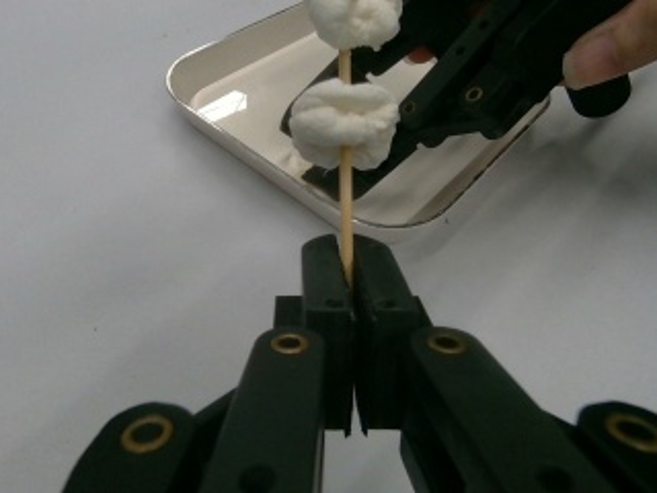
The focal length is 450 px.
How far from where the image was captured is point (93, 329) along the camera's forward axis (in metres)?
0.146

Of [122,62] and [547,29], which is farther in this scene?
[122,62]

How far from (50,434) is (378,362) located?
11.0 centimetres

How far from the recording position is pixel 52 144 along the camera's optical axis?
198 mm

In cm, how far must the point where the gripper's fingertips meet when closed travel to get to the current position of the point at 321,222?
7.4

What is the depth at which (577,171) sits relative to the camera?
22.2cm

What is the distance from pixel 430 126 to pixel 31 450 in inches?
6.32

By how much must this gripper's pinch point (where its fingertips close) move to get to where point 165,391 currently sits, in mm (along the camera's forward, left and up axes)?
(23, 53, -38)

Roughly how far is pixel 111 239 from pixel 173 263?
0.028 m

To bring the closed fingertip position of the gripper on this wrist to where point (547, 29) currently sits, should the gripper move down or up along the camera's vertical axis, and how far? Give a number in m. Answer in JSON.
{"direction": "up", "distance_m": 0.070}

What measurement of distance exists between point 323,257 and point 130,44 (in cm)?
23.3

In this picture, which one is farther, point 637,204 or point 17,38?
point 17,38

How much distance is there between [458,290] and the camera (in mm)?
172

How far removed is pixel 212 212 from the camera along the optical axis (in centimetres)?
18.3

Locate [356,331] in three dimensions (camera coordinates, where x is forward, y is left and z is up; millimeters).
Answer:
(85, -5, -16)

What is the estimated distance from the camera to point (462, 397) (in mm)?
59

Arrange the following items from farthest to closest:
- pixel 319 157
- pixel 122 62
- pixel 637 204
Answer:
pixel 122 62
pixel 637 204
pixel 319 157

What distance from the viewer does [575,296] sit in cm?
17.6

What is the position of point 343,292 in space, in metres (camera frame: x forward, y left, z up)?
(0.082, -0.003, -0.008)

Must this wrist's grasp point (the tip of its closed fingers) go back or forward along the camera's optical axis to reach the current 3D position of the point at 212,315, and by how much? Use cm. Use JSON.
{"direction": "forward", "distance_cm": 4.1}

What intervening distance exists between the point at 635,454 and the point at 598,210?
0.177m

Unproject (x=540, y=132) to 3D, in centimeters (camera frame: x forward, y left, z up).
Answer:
(23.8, -10.9, 5.9)

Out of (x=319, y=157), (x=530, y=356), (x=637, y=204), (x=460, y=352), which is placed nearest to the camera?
(x=460, y=352)

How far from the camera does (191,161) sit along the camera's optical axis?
200 mm

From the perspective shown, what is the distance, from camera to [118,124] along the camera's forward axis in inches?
8.30

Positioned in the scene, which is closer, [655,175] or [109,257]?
[109,257]
